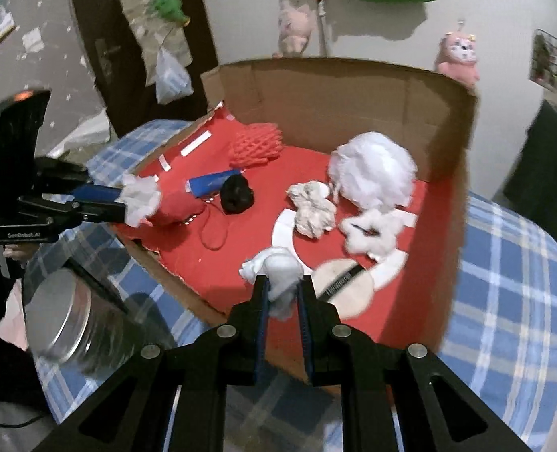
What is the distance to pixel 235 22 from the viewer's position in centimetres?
107.6

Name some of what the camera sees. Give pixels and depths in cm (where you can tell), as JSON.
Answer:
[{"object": "metal lid", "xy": [59, 317]}, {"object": "white mesh pouf", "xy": [372, 173]}, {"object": "white fluffy tuft", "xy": [279, 271], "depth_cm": 12.3}, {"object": "fluffy white ring", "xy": [372, 231]}, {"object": "blue plaid cloth", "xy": [504, 269]}, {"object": "cord", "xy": [202, 230]}]

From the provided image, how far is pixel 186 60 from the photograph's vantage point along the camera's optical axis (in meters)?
1.167

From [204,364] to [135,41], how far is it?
1480mm

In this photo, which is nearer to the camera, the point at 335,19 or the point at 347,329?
the point at 347,329

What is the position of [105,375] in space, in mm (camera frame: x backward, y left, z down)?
(-103, 106, 92)

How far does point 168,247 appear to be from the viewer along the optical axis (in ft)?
0.866

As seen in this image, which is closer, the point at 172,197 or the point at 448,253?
the point at 448,253

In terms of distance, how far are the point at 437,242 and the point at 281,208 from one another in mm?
170

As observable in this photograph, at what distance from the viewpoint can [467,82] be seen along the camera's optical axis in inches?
24.48

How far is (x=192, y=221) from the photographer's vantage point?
0.288 meters

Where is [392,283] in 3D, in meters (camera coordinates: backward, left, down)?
(-0.196, -0.100, 0.051)

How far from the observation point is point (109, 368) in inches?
4.06

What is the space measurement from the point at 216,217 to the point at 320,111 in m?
0.188

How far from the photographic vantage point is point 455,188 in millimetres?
196

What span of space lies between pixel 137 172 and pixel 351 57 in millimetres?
1100

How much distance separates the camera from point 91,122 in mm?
853

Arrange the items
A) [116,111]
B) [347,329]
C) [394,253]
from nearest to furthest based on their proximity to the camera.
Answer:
1. [347,329]
2. [394,253]
3. [116,111]
